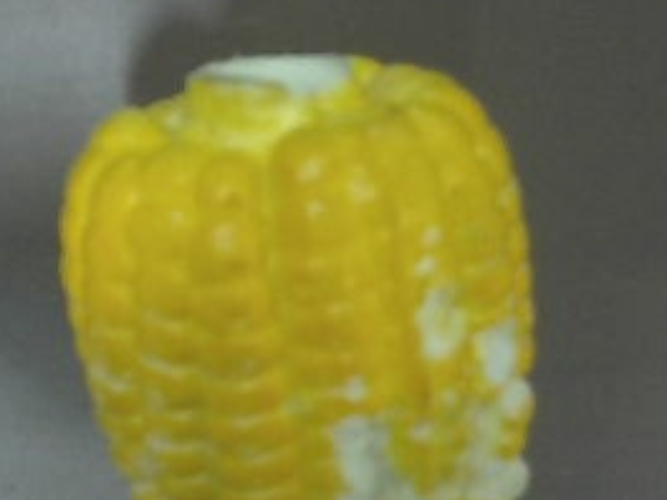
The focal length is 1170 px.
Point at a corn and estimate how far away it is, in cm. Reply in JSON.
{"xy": [299, 276], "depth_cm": 11.0}
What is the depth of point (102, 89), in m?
0.161
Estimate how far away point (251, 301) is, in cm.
11.1
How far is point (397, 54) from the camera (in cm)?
16.1
